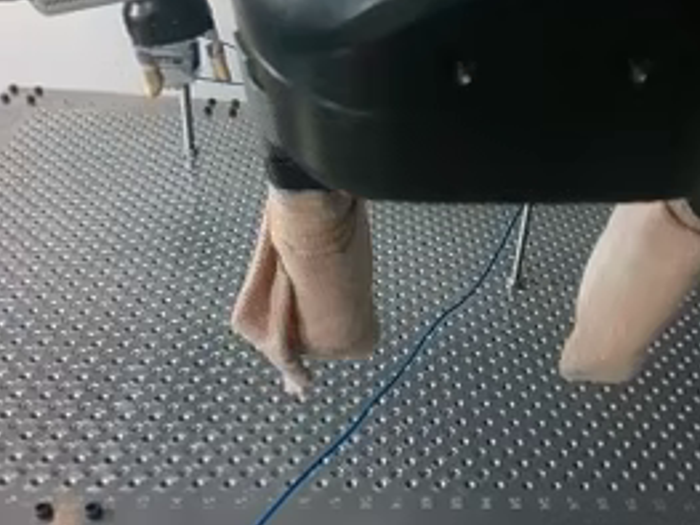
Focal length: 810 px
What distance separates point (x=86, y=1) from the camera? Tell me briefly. Depth: 635 millimetres.
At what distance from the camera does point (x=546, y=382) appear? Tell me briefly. 631 millimetres.
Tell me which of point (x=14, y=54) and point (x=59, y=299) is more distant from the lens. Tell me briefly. Probably point (x=14, y=54).
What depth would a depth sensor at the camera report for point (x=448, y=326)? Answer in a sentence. I'd estimate 688 millimetres.
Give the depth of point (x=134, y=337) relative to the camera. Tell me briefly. Approximately 667 millimetres.
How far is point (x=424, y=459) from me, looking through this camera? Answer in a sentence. The camera is 559 millimetres from point (x=424, y=459).
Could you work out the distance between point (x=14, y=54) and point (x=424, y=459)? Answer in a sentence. I get 1155 millimetres.
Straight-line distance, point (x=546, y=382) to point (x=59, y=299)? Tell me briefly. Around 409 millimetres, point to point.
